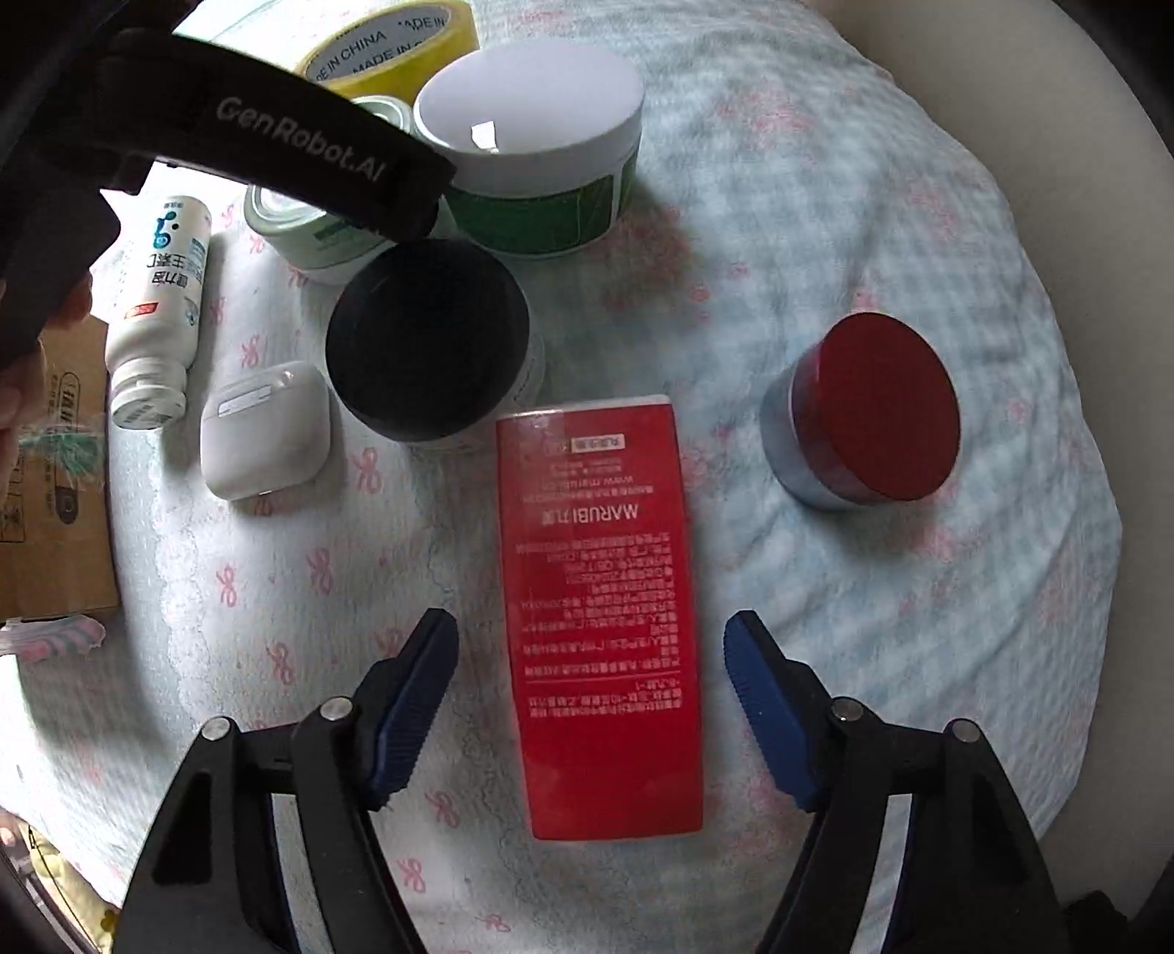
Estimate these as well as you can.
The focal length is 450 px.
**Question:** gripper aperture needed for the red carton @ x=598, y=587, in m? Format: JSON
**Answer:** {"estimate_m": 0.040}

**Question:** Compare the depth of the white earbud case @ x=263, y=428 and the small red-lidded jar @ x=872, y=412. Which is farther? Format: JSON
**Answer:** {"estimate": "white earbud case"}

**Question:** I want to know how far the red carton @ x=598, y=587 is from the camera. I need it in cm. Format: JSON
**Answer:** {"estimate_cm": 9.3}

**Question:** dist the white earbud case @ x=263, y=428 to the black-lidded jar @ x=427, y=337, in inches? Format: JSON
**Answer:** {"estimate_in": 3.0}

